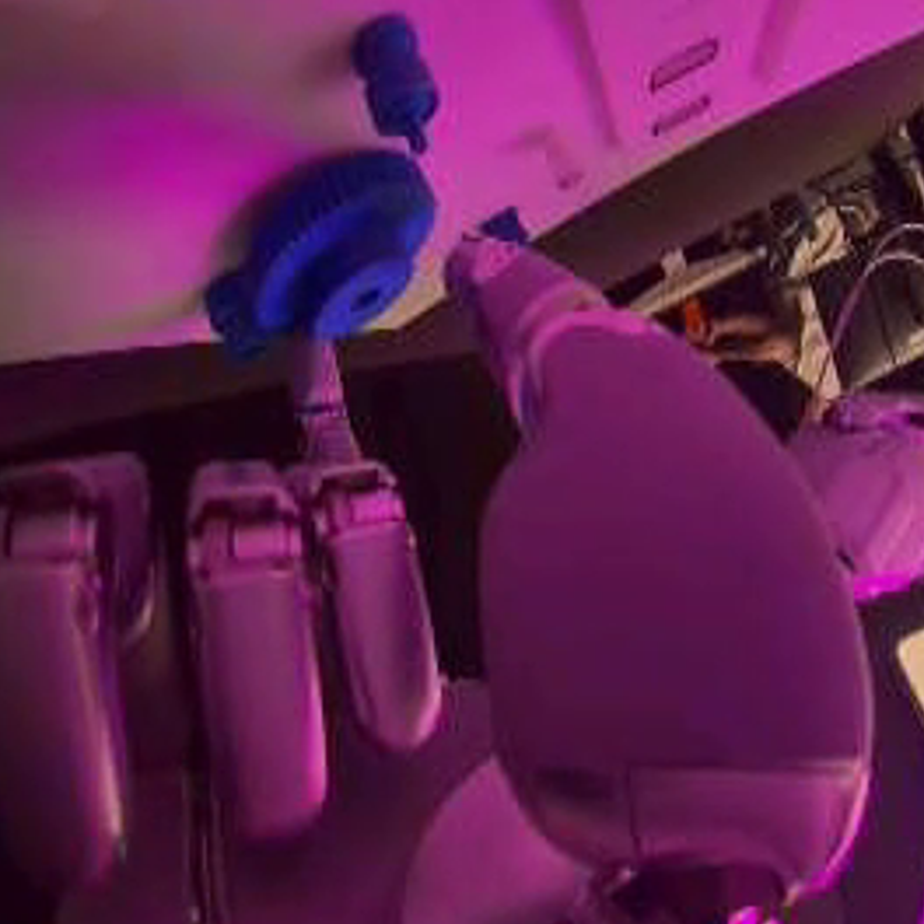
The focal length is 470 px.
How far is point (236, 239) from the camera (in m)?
0.12
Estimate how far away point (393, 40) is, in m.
0.08
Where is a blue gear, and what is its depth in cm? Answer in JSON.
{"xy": [341, 239], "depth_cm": 12.2}
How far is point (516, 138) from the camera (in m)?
0.14
